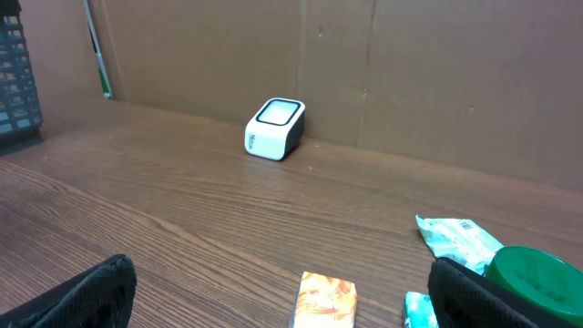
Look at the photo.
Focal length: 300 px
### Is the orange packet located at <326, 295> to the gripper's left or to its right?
right

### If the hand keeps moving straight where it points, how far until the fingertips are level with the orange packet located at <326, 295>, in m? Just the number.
0.122

